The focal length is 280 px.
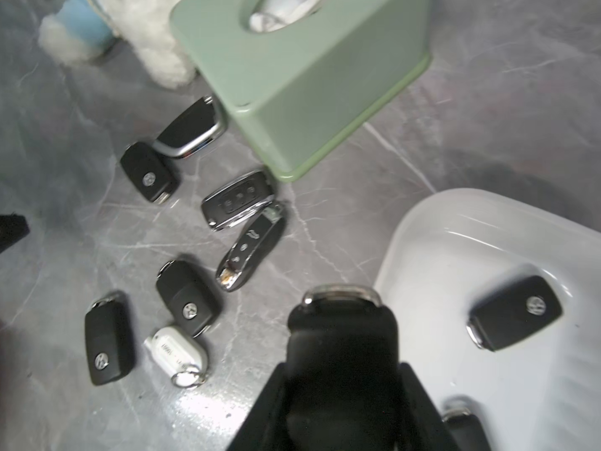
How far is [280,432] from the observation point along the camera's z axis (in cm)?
7.9

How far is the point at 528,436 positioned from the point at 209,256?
294mm

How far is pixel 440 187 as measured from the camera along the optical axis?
9.43 inches

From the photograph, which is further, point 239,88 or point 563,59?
point 563,59

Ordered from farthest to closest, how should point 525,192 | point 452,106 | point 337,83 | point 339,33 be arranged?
point 452,106, point 525,192, point 337,83, point 339,33

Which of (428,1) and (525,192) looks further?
(525,192)

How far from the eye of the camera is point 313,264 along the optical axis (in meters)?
0.254

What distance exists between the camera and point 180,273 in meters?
0.269

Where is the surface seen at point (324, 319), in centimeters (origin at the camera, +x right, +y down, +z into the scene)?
(0.8, 2.5, 8.3)

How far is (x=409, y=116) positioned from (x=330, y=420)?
25.0cm

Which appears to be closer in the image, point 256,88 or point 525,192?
point 256,88

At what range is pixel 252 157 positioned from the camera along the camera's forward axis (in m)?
0.289

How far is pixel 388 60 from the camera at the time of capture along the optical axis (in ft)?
0.694

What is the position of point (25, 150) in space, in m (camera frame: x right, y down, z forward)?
(-0.311, -0.081, 0.361)

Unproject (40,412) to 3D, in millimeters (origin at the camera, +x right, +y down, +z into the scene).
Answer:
(-238, 161, 297)

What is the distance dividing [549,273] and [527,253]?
2.2 centimetres

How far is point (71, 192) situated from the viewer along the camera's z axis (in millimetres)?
335

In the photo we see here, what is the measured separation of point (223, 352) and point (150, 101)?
26.3 centimetres

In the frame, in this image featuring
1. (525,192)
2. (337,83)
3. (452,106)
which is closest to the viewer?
(337,83)

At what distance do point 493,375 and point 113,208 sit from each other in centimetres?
38.2

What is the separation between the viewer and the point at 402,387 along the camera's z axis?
0.079 metres

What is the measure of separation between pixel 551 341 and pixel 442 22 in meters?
0.288

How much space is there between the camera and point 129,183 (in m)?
0.319
